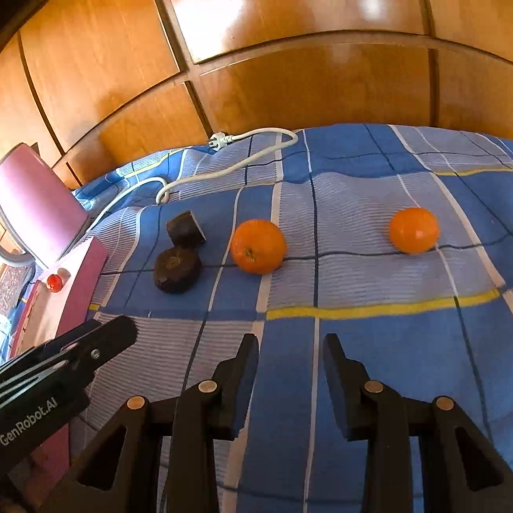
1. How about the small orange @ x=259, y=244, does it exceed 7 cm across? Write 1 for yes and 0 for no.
0
